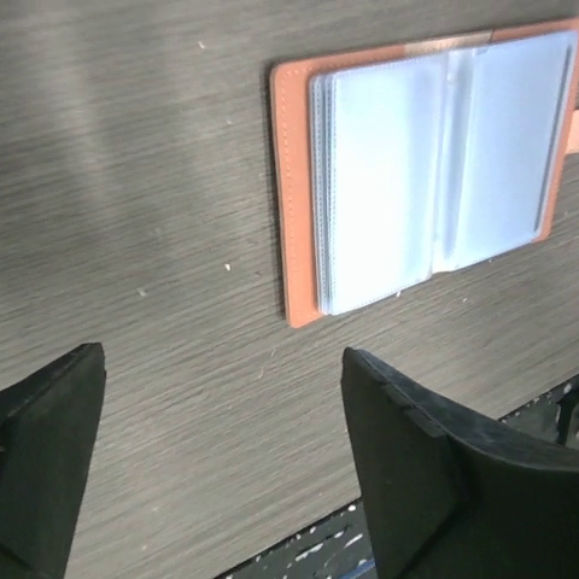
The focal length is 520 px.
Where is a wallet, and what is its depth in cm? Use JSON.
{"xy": [427, 129], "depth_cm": 20.6}
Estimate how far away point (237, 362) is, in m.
0.22
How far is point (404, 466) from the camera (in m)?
0.10
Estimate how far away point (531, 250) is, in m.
0.28
